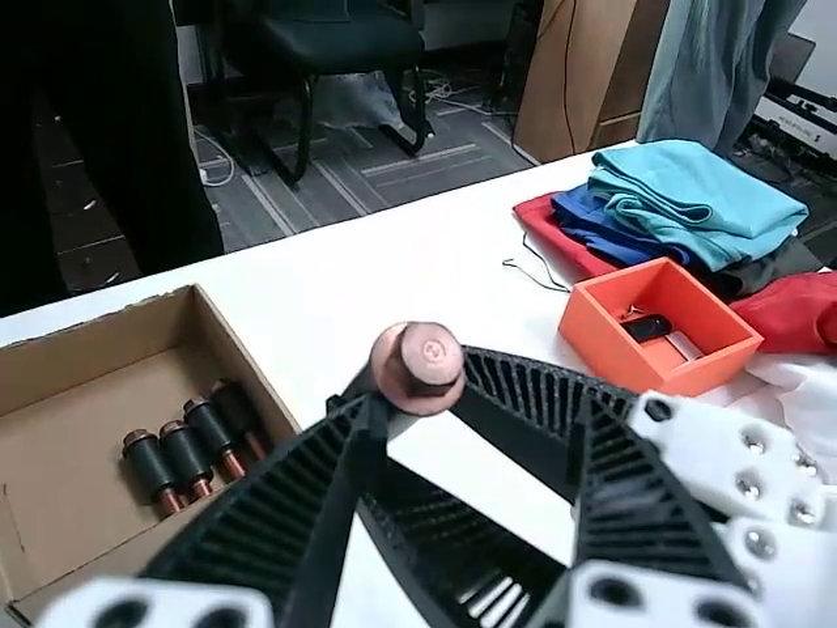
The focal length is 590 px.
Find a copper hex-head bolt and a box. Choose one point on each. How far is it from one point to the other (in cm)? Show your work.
Copper hex-head bolt: at (416, 360), depth ≈ 11.9 cm
Box: at (655, 287), depth ≈ 50.3 cm
Gap in the image plane ≈ 20.4 cm
Depth gap = 50.3 - 11.9 = 38.4 cm
Straight-line distance = sqrt(gap in the image plane^2 + depth gap^2) = sqrt(20.4^2 + 38.4^2) = 43.5 cm
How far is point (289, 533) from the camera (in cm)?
9.0
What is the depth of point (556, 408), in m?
0.141
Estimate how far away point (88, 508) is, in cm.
34.6
